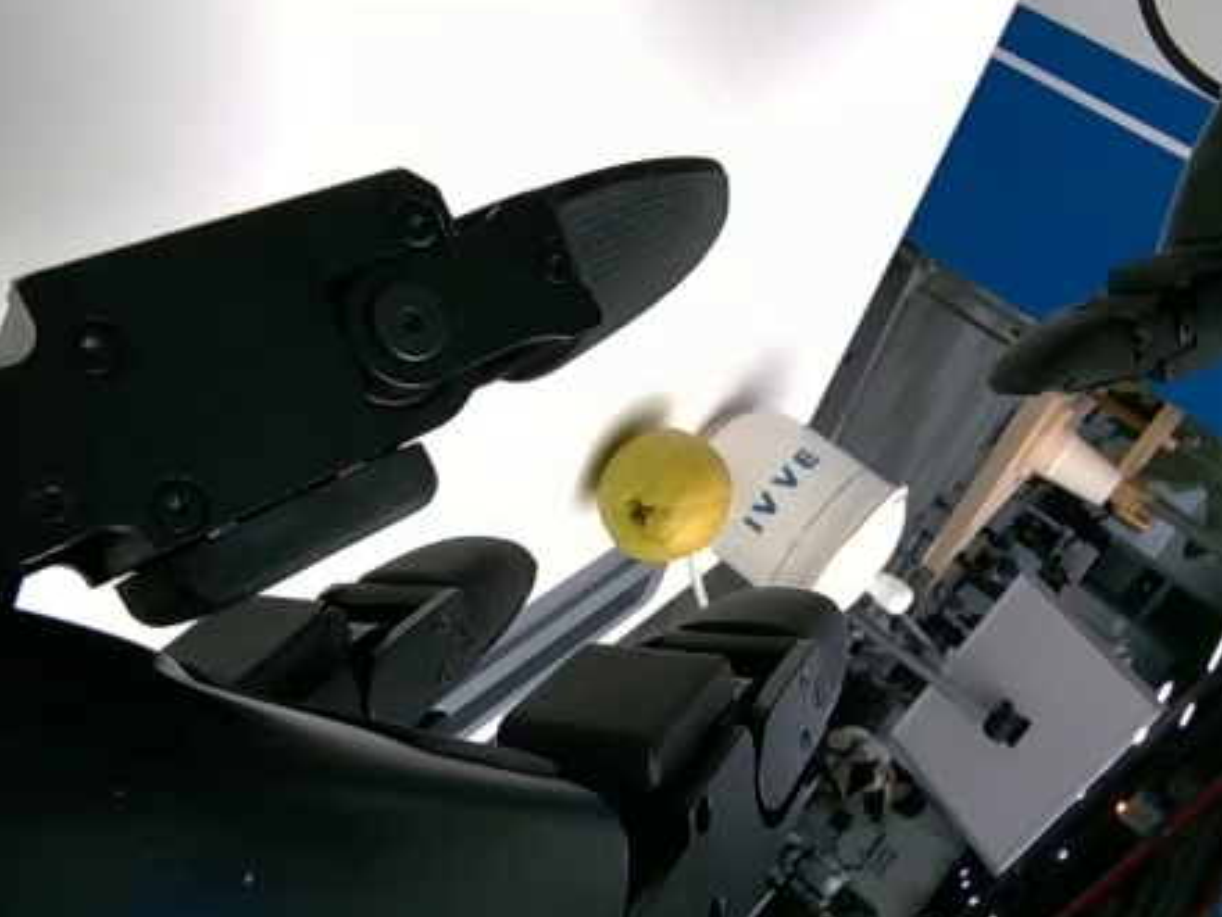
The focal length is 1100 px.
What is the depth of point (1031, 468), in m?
1.257
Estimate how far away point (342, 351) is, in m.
0.085
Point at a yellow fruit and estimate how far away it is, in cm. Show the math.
Location: (665, 482)
Opposite edges: (601, 516), (728, 474)
Size in the image = sqrt((728 - 601)^2 + (516 - 474)^2) = 134 px
True size: about 5.7 cm
Depth = focal length * true size / size in the image = 1100 * 5.7 / 134 = 46.8 cm
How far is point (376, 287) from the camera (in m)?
0.085
